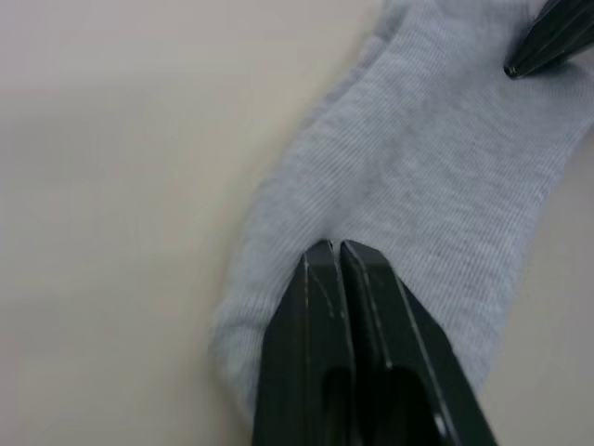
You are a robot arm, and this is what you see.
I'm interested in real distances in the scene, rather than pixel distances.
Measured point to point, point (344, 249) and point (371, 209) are 2.1 cm apart.
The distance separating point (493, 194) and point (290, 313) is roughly 7.8 cm.
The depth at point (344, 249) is 8.3 cm.
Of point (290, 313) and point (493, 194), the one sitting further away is point (493, 194).
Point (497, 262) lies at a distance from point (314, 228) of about 5.2 cm.
